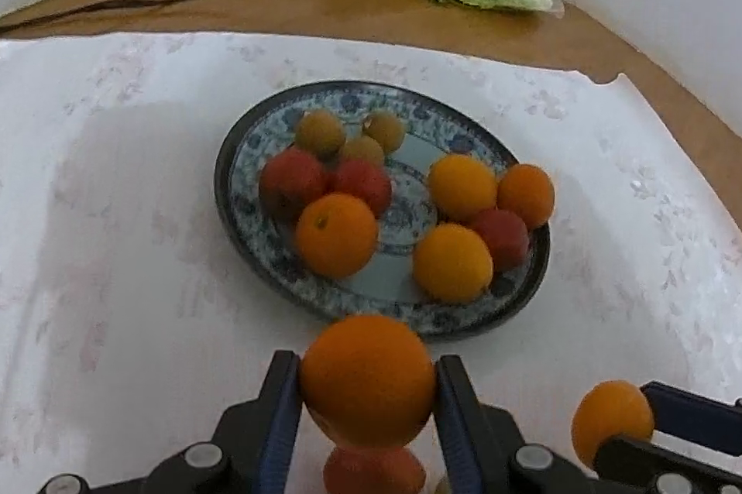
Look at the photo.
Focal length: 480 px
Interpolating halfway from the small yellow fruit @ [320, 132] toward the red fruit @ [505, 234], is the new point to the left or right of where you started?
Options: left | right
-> right
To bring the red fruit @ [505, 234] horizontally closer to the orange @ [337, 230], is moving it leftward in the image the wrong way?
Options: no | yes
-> no
